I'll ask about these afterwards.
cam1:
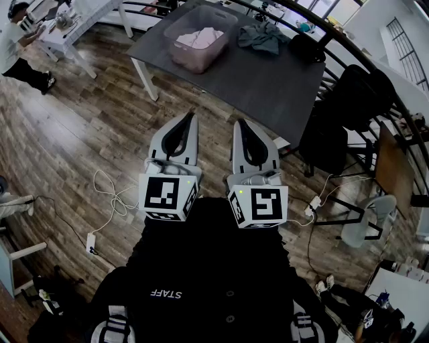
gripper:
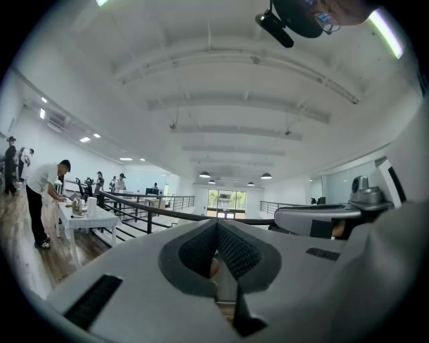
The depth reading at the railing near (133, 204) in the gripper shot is 1.36 m.
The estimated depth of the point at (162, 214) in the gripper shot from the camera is 1.29 m.
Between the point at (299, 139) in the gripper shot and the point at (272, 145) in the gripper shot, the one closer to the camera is the point at (299, 139) in the gripper shot.
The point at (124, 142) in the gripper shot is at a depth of 2.01 m.
